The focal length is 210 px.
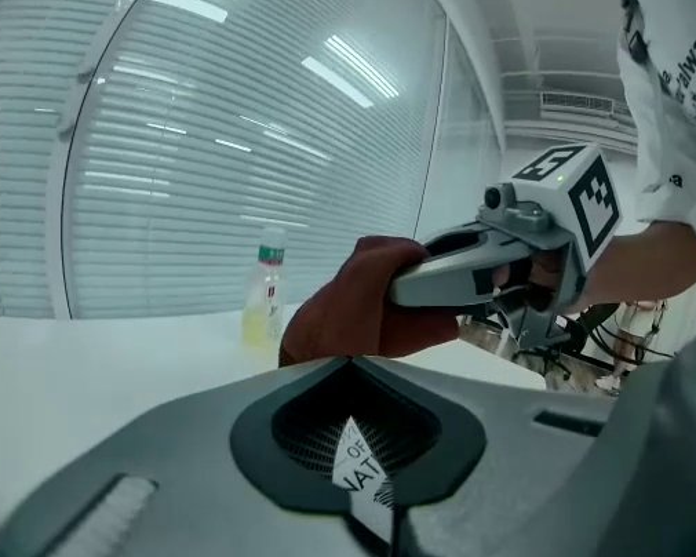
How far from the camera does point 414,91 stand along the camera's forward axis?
24.71 inches

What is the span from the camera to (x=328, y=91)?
42.1cm

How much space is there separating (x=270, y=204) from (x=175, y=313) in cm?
31.5

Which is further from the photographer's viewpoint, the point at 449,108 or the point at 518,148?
the point at 518,148

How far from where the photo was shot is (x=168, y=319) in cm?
33.8

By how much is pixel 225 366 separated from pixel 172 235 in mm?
260

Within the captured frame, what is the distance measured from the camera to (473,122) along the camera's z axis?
1.144 meters

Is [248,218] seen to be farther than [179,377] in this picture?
Yes

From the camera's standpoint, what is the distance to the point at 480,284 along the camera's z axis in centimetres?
12.0

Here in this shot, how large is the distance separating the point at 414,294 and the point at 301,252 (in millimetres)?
453

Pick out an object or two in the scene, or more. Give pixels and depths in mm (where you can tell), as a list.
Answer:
- cloth (339, 316)
- bottle (262, 297): 322 mm

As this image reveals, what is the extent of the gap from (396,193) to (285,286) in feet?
1.997

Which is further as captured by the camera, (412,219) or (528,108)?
(528,108)

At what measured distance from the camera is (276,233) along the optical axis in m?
0.306

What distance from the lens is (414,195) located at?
83.9 cm

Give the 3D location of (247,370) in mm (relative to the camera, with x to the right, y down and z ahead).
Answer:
(-151, 140, 289)

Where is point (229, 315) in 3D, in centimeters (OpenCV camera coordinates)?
(-25.9, 8.3, 42.5)

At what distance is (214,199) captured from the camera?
35.6 cm
